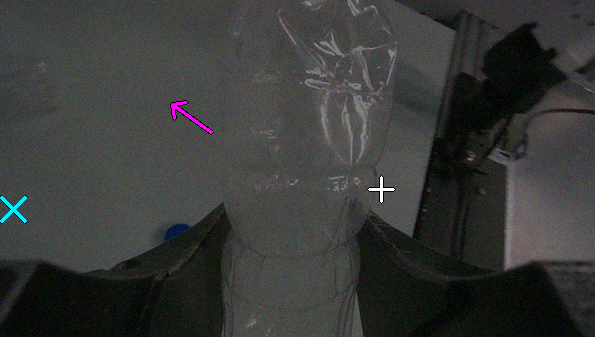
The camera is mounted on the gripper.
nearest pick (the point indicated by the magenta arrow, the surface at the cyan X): The surface at the cyan X.
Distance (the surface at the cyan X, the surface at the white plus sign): 400 mm.
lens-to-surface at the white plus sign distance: 397 mm.
